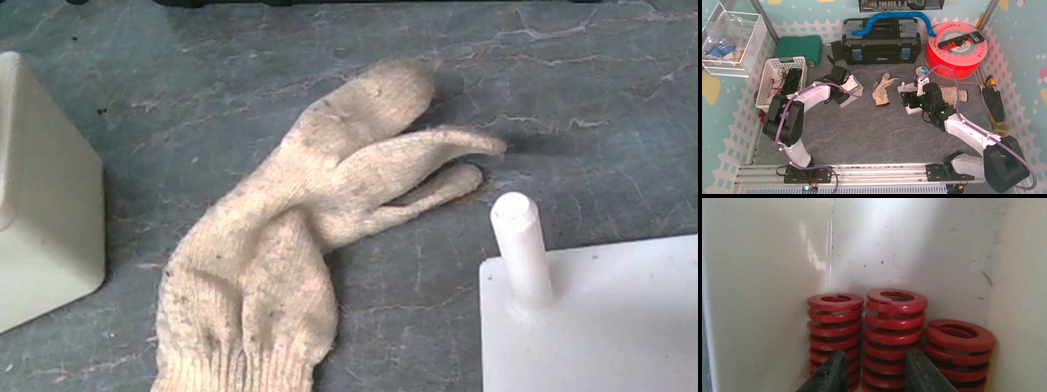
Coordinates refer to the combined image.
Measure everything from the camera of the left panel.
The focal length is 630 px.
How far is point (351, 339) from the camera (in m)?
0.254
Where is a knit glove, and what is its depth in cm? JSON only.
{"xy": [270, 285], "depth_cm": 24.8}
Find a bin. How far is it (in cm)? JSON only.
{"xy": [5, 196], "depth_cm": 25.8}
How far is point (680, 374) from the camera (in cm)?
20.0
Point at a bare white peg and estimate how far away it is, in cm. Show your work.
Position in the image: (521, 249)
Edges: (502, 256), (544, 244)
Size in pixels = sqrt((544 - 502)**2 + (256 - 244)**2) = 44 px
True size ~ 1.3 cm
Depth = focal length * true size / size in pixels = 630 * 1.3 / 44 = 18.6 cm
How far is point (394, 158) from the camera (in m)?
0.231
